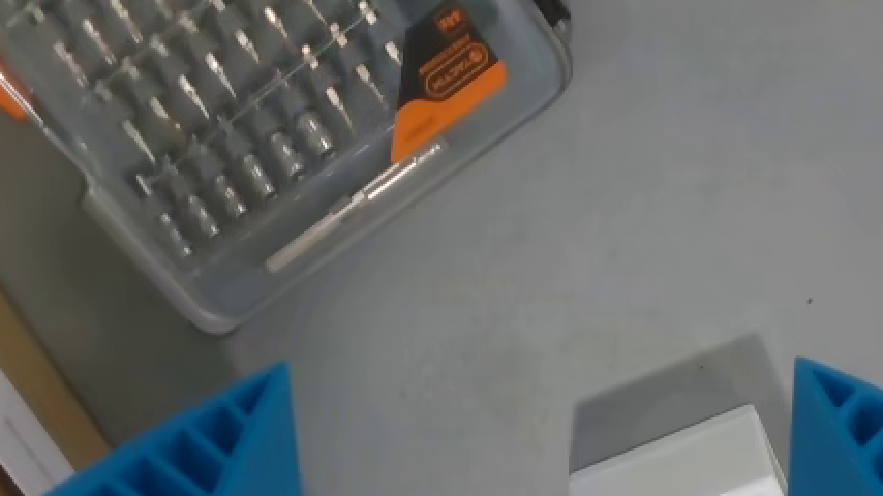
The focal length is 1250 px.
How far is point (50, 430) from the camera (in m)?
0.369
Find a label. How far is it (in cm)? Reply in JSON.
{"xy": [455, 73], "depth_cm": 32.3}
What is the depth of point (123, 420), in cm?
39.3
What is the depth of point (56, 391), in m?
0.381
